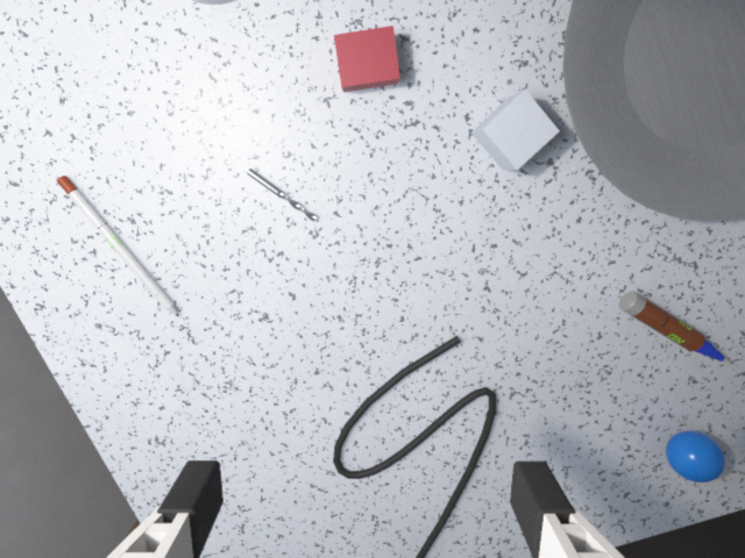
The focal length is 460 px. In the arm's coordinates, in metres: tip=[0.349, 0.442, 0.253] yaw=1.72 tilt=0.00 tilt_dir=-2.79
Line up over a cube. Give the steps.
Cube: at (515, 130)
Where the gripper would land: (368, 273)
Offset right in the image ≈ 0.094 m
Offset up in the image ≈ 0.105 m
Image right, in the arm's axes = (cos(yaw), sin(yaw)) = (cos(1.72), sin(1.72)) = (-0.149, 0.989)
Image up, in the arm's axes = (-sin(yaw), cos(yaw)) = (-0.989, -0.149)
Move = offset right × image right + offset up × image up = 0.094 × (-0.149, 0.989) + 0.105 × (-0.989, -0.149) = (-0.118, 0.077) m
New position = tip + move = (0.349, 0.442) + (-0.118, 0.077) = (0.231, 0.519) m
Length of the move = √((-0.118)² + 0.077²) = 0.141 m
Lined up before moving (within 0.02 m)? 0.141 ≥ 0.02, so no
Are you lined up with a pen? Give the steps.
Pen: at (116, 243)
Where the gripper would land: (368, 273)
Offset right in the image ≈ -0.188 m
Offset up in the image ≈ 0.024 m
Image right, in the arm's axes = (cos(yaw), sin(yaw)) = (cos(1.72), sin(1.72)) = (-0.149, 0.989)
Image up, in the arm's axes = (-sin(yaw), cos(yaw)) = (-0.989, -0.149)
Move = offset right × image right + offset up × image up = -0.188 × (-0.149, 0.989) + 0.024 × (-0.989, -0.149) = (0.004, -0.190) m
New position = tip + move = (0.349, 0.442) + (0.004, -0.190) = (0.353, 0.252) m
Length of the move = √(0.004² + (-0.190)²) = 0.190 m
Lined up (within 0.02 m)? 0.190 ≥ 0.02, so no
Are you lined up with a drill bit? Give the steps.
Drill bit: at (279, 193)
Where the gripper would land: (368, 273)
Offset right in the image ≈ -0.066 m
Offset up in the image ≈ 0.061 m
Image right, in the arm's axes = (cos(yaw), sin(yaw)) = (cos(1.72), sin(1.72)) = (-0.149, 0.989)
Image up, in the arm's axes = (-sin(yaw), cos(yaw)) = (-0.989, -0.149)
Move = offset right × image right + offset up × image up = -0.066 × (-0.149, 0.989) + 0.061 × (-0.989, -0.149) = (-0.050, -0.074) m
New position = tip + move = (0.349, 0.442) + (-0.050, -0.074) = (0.299, 0.368) m
Length of the move = √((-0.050)² + (-0.074)²) = 0.089 m
Lined up (within 0.02 m)? 0.089 ≥ 0.02, so no
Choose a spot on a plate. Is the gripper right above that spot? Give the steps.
Plate: at (661, 100)
Where the gripper would land: (368, 273)
Offset right in the image ≈ 0.205 m
Offset up in the image ≈ 0.129 m
Image right, in the arm's axes = (cos(yaw), sin(yaw)) = (cos(1.72), sin(1.72)) = (-0.149, 0.989)
Image up, in the arm's axes = (-sin(yaw), cos(yaw)) = (-0.989, -0.149)
Move = offset right × image right + offset up × image up = 0.205 × (-0.149, 0.989) + 0.129 × (-0.989, -0.149) = (-0.158, 0.184) m
New position = tip + move = (0.349, 0.442) + (-0.158, 0.184) = (0.191, 0.626) m
Length of the move = √((-0.158)² + 0.184²) = 0.243 m
Lined up (within 0.02 m)? 0.243 ≥ 0.02, so no
